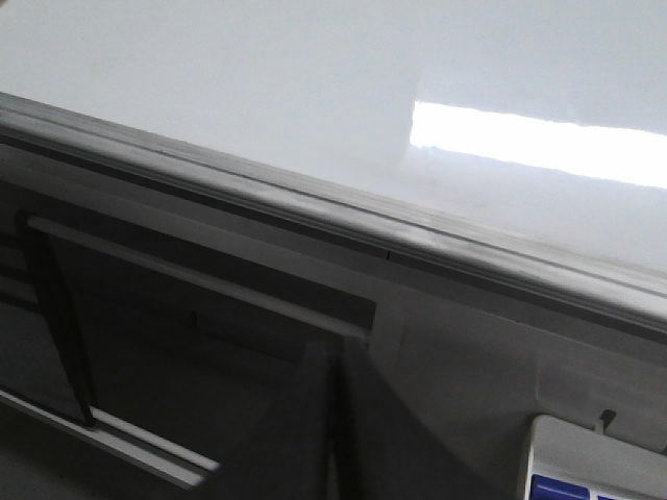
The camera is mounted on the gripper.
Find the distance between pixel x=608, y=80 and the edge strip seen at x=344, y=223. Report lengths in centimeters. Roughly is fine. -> The distance is about 14 centimeters.
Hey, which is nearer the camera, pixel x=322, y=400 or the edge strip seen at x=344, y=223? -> That's pixel x=322, y=400.
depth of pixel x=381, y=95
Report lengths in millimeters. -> Roughly 252 millimeters from the viewpoint.
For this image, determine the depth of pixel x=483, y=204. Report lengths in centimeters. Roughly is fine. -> Approximately 23 centimeters.
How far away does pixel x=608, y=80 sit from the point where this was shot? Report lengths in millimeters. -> It's 234 millimeters away.
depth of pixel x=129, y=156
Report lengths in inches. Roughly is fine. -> Estimated at 10 inches.
